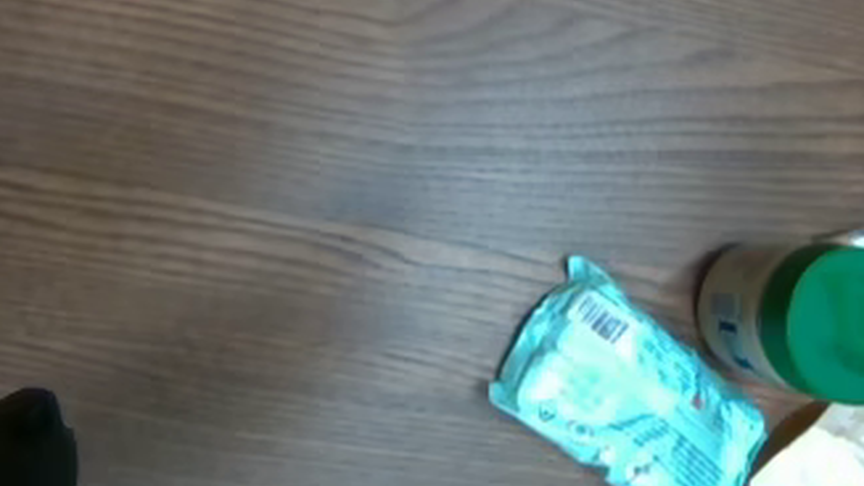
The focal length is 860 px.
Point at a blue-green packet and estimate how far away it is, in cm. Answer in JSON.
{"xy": [603, 384], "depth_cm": 39.0}
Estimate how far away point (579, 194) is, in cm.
42.2
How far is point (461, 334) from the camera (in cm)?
40.3
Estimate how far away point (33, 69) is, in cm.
37.6
